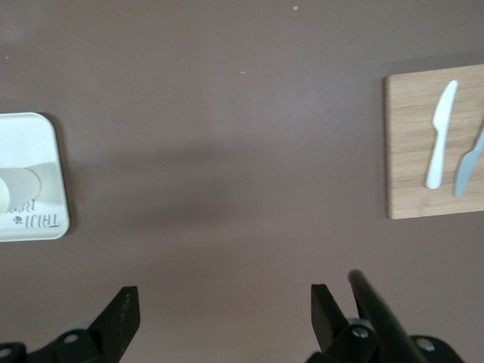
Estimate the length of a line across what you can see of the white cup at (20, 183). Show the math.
True size ≈ 6.6 cm
Edges: (20, 168), (20, 206)
Apparent size = 206 - 168 = 38 px
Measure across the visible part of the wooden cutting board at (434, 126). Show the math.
True size ≈ 23.5 cm
Edges: (434, 70), (434, 214)
Apparent size = 214 - 70 = 144 px
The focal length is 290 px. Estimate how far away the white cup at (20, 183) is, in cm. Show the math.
Distance = focal length × true size / apparent size = 290 × 6.6 / 38 = 50.4 cm
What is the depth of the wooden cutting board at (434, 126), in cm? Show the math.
Distance = focal length × true size / apparent size = 290 × 23.5 / 144 = 47.3 cm
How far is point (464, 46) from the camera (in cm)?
45.9
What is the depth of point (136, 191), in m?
0.510
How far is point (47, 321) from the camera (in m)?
0.557
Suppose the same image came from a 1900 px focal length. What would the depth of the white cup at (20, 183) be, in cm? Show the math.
Distance = focal length × true size / apparent size = 1900 × 6.6 / 38 = 330.0 cm
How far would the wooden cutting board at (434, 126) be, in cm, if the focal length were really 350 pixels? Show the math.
Distance = focal length × true size / apparent size = 350 × 23.5 / 144 = 57.1 cm
